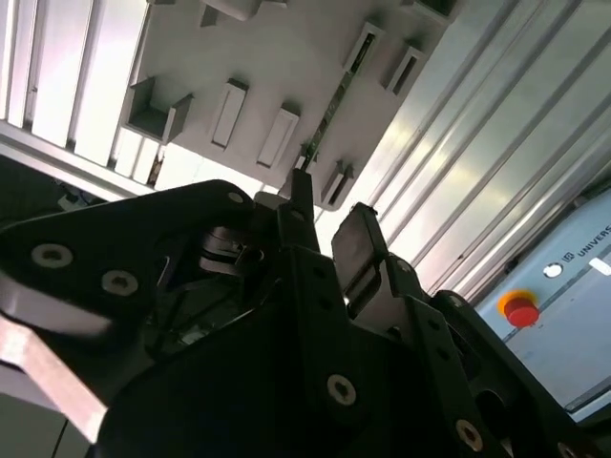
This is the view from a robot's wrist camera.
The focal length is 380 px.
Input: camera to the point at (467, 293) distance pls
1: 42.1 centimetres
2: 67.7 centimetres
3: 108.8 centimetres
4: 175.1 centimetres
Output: 1: 42.1 centimetres
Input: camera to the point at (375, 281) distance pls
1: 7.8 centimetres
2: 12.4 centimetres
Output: 2: 12.4 centimetres
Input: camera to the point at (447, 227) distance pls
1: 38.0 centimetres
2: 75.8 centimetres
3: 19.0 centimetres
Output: 1: 38.0 centimetres
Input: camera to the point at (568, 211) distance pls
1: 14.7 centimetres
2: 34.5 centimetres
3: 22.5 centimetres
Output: 2: 34.5 centimetres
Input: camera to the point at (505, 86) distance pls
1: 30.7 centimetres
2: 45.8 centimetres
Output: 1: 30.7 centimetres
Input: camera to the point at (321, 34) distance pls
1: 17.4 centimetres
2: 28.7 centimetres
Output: 2: 28.7 centimetres
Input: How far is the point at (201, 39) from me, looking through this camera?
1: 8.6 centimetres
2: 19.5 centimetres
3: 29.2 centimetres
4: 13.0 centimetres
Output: 3: 29.2 centimetres
